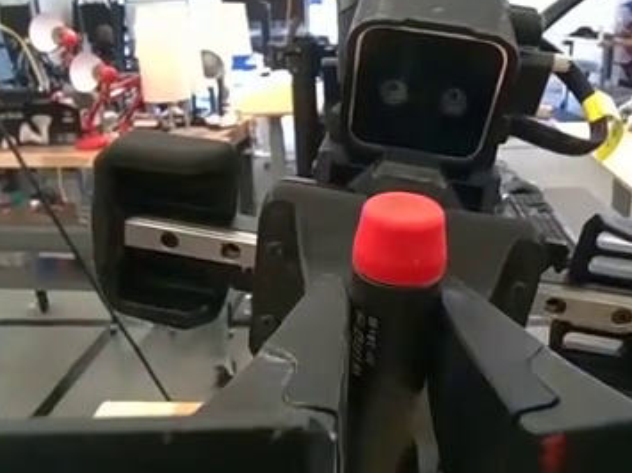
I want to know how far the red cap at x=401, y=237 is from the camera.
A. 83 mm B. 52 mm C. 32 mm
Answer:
A
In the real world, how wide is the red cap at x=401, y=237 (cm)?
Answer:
1.4 cm
